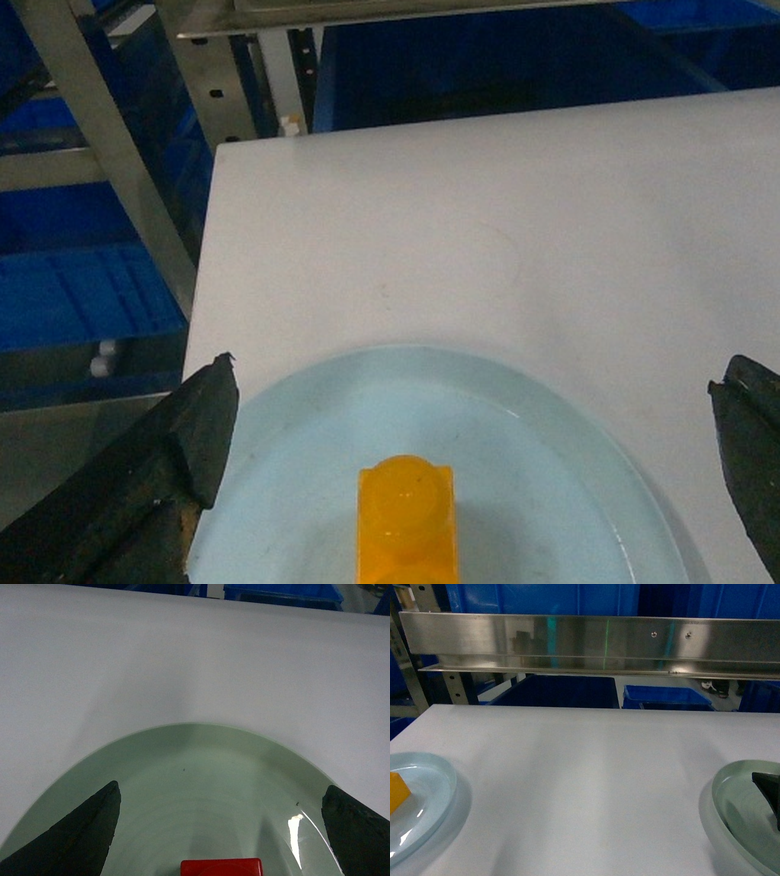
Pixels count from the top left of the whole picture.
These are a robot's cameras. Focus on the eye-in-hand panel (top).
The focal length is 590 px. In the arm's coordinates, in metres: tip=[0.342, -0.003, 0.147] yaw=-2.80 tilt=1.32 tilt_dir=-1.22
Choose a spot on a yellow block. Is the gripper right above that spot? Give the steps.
Yellow block: pixel (407, 530)
Where the gripper would land: (468, 566)
Offset right in the picture: about -0.017 m
Offset up in the picture: about 0.006 m
Picture right, in the arm's axes = (cos(yaw), sin(yaw)) = (cos(-2.80), sin(-2.80)) = (-0.942, -0.335)
Picture up, in the arm's axes = (-sin(yaw), cos(yaw)) = (0.335, -0.942)
Move = offset right * picture right + offset up * picture up = -0.017 * (-0.942, -0.335) + 0.006 * (0.335, -0.942) = (0.018, 0.000) m
Goal = tip + move = (0.342, -0.003) + (0.018, 0.000) = (0.360, -0.003) m
Distance to move = sqrt(0.018^2 + 0.000^2) = 0.018 m
Lined up (within 0.02 m)? 0.018 < 0.02, so yes
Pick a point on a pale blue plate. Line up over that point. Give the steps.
Pale blue plate: pixel (582, 423)
Where the gripper would land: (468, 566)
Offset right in the picture: about 0.050 m
Offset up in the picture: about 0.060 m
Picture right, in the arm's axes = (cos(yaw), sin(yaw)) = (cos(-2.80), sin(-2.80)) = (-0.942, -0.335)
Picture up, in the arm's axes = (-sin(yaw), cos(yaw)) = (0.335, -0.942)
Move = offset right * picture right + offset up * picture up = 0.050 * (-0.942, -0.335) + 0.060 * (0.335, -0.942) = (-0.027, -0.073) m
Goal = tip + move = (0.342, -0.003) + (-0.027, -0.073) = (0.315, -0.076) m
Distance to move = sqrt((-0.027)^2 + (-0.073)^2) = 0.078 m
Lined up to begin with (within 0.02 m)? 0.078 >= 0.02, so no
